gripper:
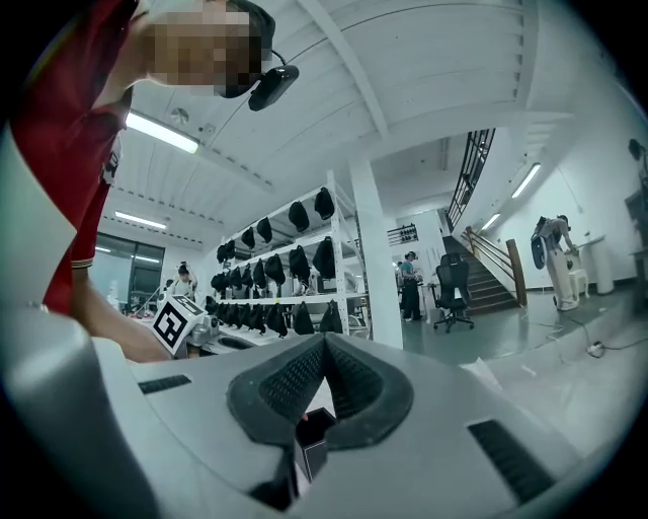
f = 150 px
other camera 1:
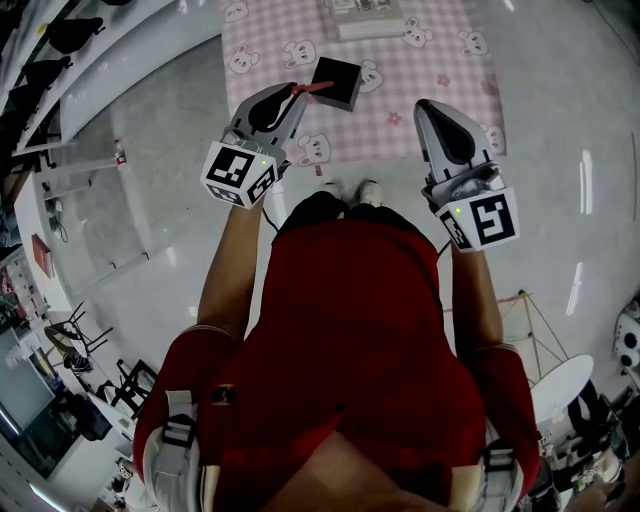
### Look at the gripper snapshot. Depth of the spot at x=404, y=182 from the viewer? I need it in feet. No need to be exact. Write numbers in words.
nineteen feet

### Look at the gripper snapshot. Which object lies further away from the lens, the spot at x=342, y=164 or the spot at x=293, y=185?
the spot at x=293, y=185

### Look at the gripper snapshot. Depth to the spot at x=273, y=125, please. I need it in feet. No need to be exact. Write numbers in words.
five feet

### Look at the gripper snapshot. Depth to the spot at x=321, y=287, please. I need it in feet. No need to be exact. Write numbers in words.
four feet

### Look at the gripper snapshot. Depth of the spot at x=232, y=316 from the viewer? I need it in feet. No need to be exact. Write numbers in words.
five feet

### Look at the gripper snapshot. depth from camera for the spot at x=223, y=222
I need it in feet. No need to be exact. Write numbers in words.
eleven feet

